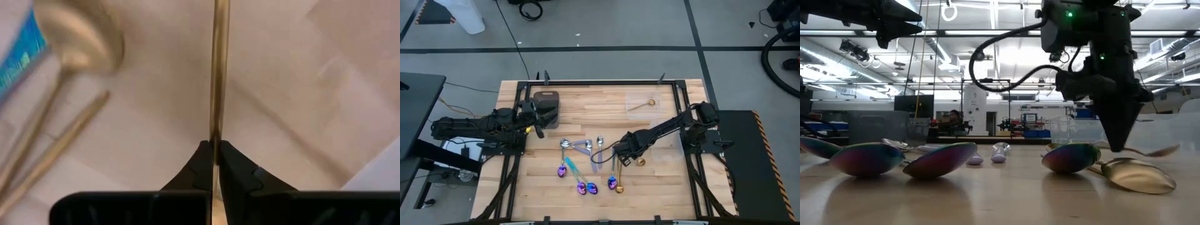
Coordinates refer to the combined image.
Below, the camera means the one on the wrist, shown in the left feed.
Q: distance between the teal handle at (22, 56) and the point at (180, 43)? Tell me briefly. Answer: I get 7.9 centimetres.
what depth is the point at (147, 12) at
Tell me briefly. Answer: That's 9.8 centimetres.
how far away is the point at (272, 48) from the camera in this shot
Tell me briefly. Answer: Around 10.6 centimetres.
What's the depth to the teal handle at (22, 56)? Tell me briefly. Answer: The depth is 10.1 centimetres.
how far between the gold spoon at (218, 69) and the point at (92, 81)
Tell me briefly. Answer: I get 6.7 centimetres.
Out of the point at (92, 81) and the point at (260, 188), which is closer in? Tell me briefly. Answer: The point at (260, 188), I think.
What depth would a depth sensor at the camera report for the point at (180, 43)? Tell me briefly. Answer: 10.3 centimetres.
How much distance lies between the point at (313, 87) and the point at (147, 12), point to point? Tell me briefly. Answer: Around 9.7 centimetres.
